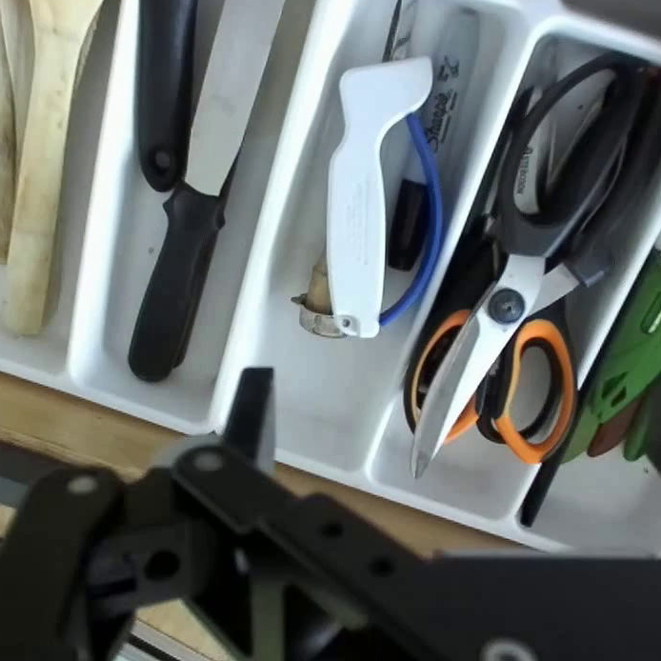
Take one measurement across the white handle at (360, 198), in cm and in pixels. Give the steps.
Real span ≈ 13.3 cm
Opposite edges: (335, 317), (390, 62)
Apparent span = √((390 − 335)² + (317 − 62)²) = 261 px
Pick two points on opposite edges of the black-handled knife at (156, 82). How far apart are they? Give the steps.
Real span ≈ 2.9 cm
Opposite edges: (137, 82), (192, 83)
Apparent span = √((192 − 137)² + (83 − 82)²) = 55 px
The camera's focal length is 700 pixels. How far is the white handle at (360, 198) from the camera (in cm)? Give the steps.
Depth = focal length × real span ÷ apparent span = 700 × 13.3 ÷ 261 = 35.7 cm
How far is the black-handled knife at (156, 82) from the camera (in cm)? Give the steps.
Depth = focal length × real span ÷ apparent span = 700 × 2.9 ÷ 55 = 36.9 cm
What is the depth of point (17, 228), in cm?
40.5
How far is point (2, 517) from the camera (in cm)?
52.2
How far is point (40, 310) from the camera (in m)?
0.434
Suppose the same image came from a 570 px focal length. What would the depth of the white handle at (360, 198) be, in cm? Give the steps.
Depth = focal length × real span ÷ apparent span = 570 × 13.3 ÷ 261 = 29.0 cm
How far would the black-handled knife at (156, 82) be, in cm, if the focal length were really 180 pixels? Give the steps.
Depth = focal length × real span ÷ apparent span = 180 × 2.9 ÷ 55 = 9.5 cm
